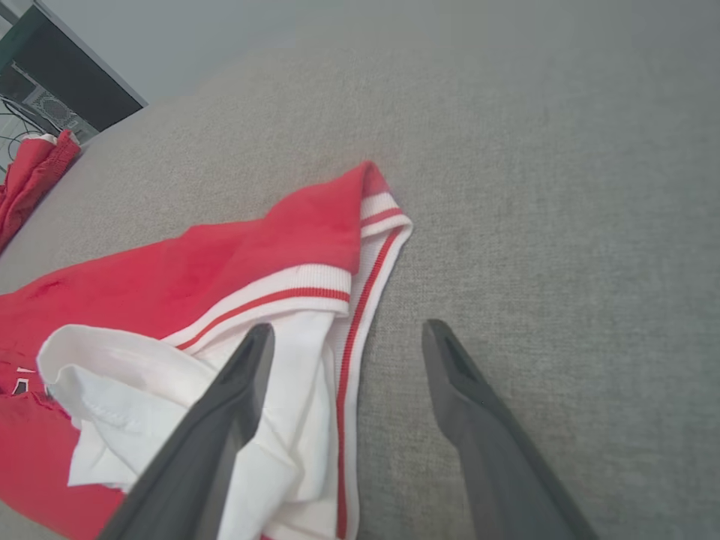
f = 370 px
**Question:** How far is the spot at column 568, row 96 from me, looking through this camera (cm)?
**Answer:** Approx. 15.4 centimetres

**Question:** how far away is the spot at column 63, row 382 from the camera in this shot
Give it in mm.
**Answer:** Approx. 126 millimetres

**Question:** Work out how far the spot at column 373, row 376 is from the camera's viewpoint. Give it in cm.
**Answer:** Approx. 13.2 centimetres

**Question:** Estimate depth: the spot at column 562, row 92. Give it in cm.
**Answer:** Approx. 15.6 centimetres

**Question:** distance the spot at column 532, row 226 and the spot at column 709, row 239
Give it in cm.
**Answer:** Approx. 4.8 centimetres

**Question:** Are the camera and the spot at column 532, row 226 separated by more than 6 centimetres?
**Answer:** Yep

